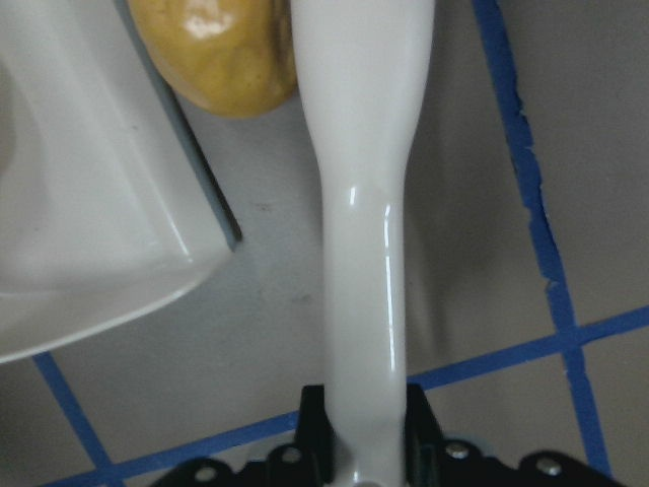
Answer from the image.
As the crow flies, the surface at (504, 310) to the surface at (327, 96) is 0.133 metres.
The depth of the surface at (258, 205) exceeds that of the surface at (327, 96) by 0.068 metres.
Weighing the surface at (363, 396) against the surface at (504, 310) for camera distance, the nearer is the surface at (363, 396).
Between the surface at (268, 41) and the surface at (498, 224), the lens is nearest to the surface at (268, 41).
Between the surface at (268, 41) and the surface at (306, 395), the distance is 0.110 metres.
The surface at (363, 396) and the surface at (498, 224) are 0.106 metres apart.
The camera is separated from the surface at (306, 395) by 0.149 metres.
